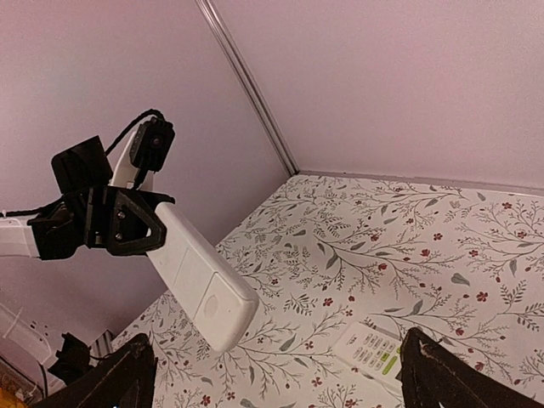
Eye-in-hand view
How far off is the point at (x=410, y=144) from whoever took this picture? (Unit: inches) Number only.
22.1
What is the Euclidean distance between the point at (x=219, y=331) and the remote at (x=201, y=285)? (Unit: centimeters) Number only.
3.4
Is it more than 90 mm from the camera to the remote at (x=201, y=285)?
Yes.
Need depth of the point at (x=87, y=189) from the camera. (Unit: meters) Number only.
0.302
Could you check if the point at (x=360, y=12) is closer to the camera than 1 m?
Yes.
